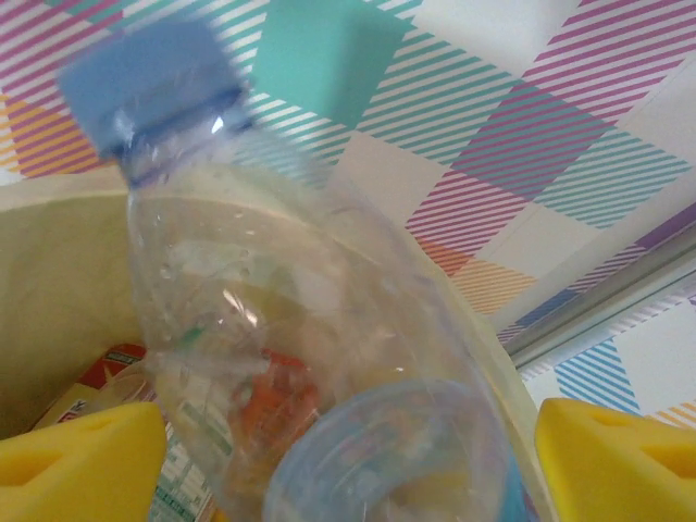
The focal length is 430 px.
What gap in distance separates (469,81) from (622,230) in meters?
0.233

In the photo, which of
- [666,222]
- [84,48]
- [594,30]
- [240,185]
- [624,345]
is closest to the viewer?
[240,185]

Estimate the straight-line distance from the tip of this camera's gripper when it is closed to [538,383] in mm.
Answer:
541

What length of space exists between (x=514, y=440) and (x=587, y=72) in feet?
0.837

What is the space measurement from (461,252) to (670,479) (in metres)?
0.398

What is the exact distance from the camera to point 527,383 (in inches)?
22.54

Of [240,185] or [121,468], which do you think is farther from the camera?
[240,185]

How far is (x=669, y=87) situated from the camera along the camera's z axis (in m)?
0.297

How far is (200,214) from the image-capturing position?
0.188m

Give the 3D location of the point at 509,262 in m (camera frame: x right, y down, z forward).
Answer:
(0.178, 0.000, 0.456)

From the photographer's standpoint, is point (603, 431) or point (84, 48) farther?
point (84, 48)

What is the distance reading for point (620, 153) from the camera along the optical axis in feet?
1.120

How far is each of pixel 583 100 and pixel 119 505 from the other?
0.354 m

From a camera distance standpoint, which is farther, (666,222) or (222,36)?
(666,222)

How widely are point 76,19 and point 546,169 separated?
0.366 m

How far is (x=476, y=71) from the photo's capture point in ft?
0.966

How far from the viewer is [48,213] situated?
0.536 feet

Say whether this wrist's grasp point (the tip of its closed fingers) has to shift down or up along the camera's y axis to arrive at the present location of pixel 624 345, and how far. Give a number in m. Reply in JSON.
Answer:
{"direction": "down", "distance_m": 0.055}

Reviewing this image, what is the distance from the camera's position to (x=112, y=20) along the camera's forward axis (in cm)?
28.1

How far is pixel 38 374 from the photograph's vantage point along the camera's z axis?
21.0cm

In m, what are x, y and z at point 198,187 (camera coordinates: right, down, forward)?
(-0.063, -0.033, 0.186)

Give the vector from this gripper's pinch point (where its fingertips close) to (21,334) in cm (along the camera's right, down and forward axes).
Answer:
(-14.5, -0.3, 9.6)

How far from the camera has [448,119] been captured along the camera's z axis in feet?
1.065

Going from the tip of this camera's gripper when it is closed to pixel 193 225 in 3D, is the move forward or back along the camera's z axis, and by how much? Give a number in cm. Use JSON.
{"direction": "forward", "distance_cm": 9.7}

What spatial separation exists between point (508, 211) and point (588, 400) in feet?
0.836

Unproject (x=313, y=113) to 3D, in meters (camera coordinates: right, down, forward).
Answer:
(-0.022, -0.114, 0.327)

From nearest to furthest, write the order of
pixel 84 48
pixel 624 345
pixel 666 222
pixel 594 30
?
1. pixel 594 30
2. pixel 84 48
3. pixel 666 222
4. pixel 624 345
